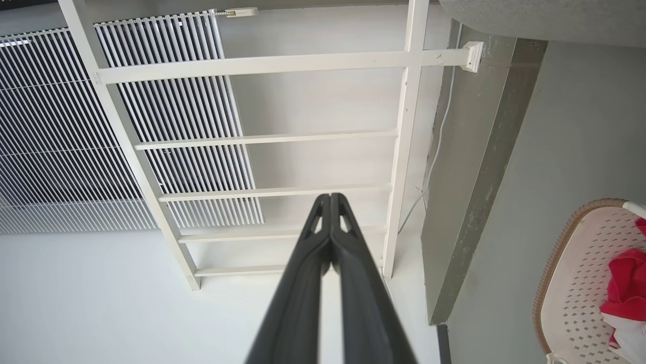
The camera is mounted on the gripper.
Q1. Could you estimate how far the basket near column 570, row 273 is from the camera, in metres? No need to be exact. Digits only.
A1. 0.36

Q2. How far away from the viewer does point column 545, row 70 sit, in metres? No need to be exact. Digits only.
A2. 0.51

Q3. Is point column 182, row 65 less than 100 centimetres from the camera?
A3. Yes

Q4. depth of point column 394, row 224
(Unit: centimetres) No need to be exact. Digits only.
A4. 92

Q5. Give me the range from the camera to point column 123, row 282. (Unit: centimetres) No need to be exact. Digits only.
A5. 111

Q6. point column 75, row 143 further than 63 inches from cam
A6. No

